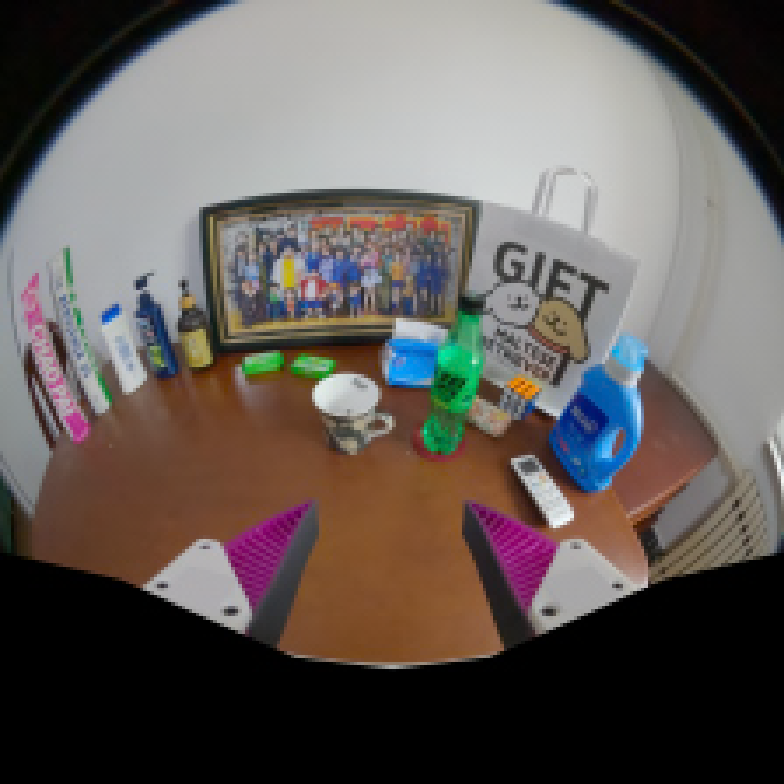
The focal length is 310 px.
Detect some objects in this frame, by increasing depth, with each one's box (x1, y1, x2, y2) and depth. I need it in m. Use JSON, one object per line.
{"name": "green soda bottle", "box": [420, 290, 486, 455], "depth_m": 0.359}
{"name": "white remote control", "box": [511, 455, 574, 528], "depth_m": 0.369}
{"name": "blue detergent bottle", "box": [550, 332, 648, 494], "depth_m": 0.382}
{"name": "white gift bag", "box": [469, 168, 637, 416], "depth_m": 0.452}
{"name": "white patterned mug", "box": [312, 374, 396, 455], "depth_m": 0.480}
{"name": "rubik's cube", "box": [500, 374, 542, 420], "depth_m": 0.516}
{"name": "amber pump bottle", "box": [178, 280, 214, 371], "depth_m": 0.531}
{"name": "dark blue pump bottle", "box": [136, 273, 178, 378], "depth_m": 0.536}
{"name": "blue tissue pack", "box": [382, 340, 438, 388], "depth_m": 0.576}
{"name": "green small packet", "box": [242, 350, 284, 374], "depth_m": 0.595}
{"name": "green small packet", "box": [290, 354, 336, 378], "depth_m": 0.595}
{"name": "framed group photo", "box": [200, 192, 480, 350], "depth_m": 0.596}

